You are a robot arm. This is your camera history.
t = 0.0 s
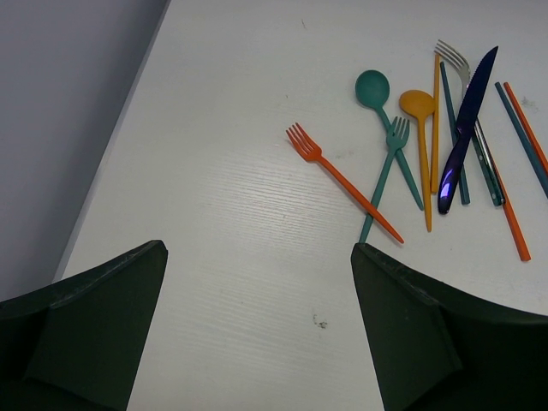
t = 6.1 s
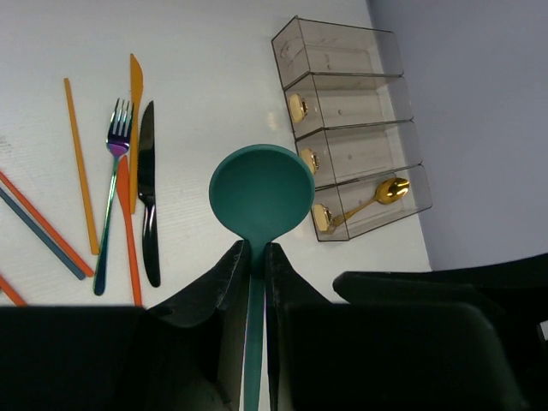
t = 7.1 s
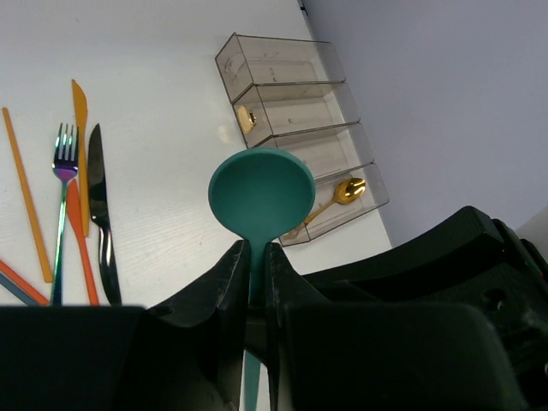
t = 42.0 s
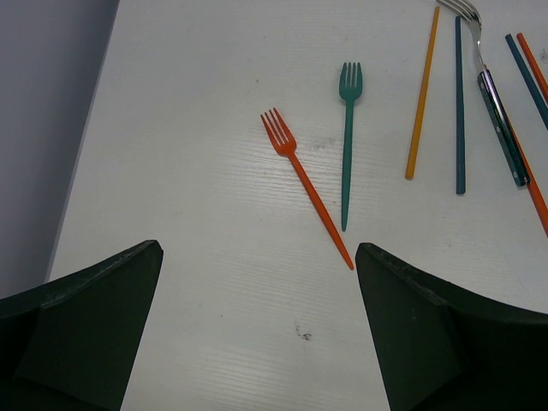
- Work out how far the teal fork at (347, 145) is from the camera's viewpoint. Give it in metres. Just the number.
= 0.332
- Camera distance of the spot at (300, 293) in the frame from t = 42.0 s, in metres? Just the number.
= 0.317
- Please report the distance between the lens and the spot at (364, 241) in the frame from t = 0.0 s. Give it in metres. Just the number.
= 0.352
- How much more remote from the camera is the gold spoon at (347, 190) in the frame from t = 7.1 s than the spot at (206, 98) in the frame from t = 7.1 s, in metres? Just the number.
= 0.101
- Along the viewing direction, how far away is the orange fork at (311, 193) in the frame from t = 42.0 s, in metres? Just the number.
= 0.327
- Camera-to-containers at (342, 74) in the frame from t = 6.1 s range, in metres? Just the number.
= 0.501
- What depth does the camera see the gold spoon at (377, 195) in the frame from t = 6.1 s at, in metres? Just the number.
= 0.583
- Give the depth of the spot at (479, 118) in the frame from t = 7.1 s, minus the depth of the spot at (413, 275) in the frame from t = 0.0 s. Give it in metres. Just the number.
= 0.448
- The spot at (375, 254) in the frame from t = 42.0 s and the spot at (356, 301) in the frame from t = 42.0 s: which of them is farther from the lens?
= spot at (356, 301) in the frame from t = 42.0 s
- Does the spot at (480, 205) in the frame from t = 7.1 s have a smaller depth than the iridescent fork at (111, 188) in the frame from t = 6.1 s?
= no
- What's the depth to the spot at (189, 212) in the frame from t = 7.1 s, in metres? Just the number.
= 0.440
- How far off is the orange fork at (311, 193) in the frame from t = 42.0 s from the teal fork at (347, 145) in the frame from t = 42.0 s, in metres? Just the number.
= 0.060
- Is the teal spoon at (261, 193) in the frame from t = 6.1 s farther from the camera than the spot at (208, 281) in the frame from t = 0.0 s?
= no
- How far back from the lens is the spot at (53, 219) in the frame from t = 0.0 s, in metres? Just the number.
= 0.394
